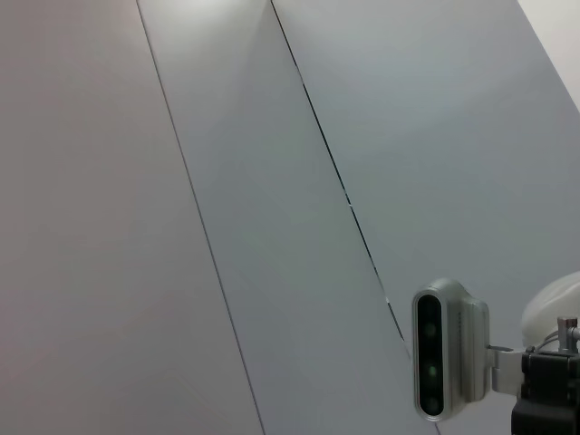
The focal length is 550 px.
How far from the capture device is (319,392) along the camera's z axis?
28.63 inches

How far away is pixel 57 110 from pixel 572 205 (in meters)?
0.715

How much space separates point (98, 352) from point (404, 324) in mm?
593

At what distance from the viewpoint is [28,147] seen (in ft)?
1.811

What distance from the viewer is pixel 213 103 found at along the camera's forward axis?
83.8cm

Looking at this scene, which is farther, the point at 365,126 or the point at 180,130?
the point at 365,126

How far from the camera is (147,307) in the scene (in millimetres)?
575

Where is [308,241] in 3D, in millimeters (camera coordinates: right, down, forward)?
(39, 34, 871)

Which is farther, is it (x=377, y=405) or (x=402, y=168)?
(x=402, y=168)

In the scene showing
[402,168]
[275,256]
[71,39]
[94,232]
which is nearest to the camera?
[94,232]

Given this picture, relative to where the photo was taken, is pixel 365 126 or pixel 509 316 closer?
pixel 509 316

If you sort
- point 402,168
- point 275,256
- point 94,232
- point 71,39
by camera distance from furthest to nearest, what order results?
point 402,168 > point 275,256 > point 71,39 > point 94,232

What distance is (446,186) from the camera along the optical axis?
3.042 feet

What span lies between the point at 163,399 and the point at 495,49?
728 millimetres

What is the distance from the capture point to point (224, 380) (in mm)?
612

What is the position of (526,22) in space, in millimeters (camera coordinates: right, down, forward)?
(378, -309, 870)

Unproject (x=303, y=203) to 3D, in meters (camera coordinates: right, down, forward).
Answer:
(0.032, -0.027, 0.909)

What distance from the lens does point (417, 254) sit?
0.951 m

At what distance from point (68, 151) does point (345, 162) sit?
1.868 ft

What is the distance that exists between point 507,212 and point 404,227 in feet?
0.555

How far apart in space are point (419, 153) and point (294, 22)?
1.298 feet

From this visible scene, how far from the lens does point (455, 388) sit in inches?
12.33

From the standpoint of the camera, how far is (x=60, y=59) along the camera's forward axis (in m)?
0.638
